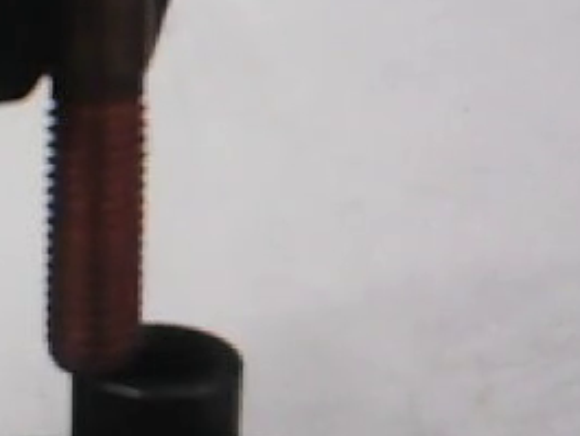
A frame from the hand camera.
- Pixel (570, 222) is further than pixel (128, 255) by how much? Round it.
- about 37cm
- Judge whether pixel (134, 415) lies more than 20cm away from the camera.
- no
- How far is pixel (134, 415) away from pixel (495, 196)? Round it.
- about 40cm
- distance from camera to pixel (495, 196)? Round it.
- about 48cm
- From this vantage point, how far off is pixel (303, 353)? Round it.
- about 45cm
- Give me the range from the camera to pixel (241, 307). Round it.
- about 46cm
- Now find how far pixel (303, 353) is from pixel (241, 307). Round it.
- about 4cm
